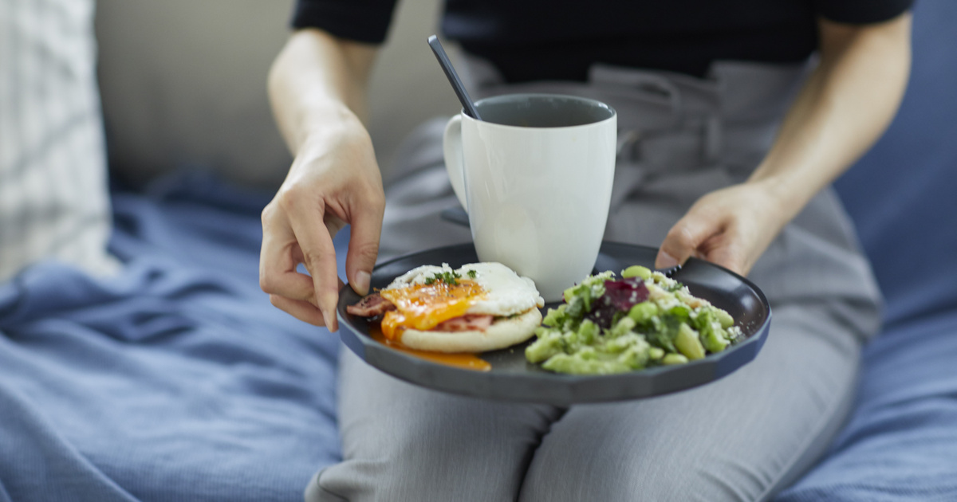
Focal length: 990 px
will need to grip the white ceramic mug, how wide is it
Use centimeters. Leave out the unit.
=> 13.4
what length is the dark gray plate
Use centimeters. Leave out the unit.
=> 22.8
Before I go further, how long is the fried egg? Use centimeters. Leave out the unit.
=> 9.3
The fried egg at (x=454, y=295) and the dark gray plate at (x=552, y=383): distance? Use centimeters. Leave out the unit.
=> 10.7
What is the distance between the camera and the fried egg? Use centimeters. Leave out the unit.
=> 59.8
Tell me which of the metal spoon and the dark gray plate sits nearer to the lens.
=> dark gray plate
Please compute the straight-line distance between the metal spoon at (x=453, y=77) and the white ceramic mug at (x=536, y=182). Use centimeters. Leave out the unit.
=> 8.7
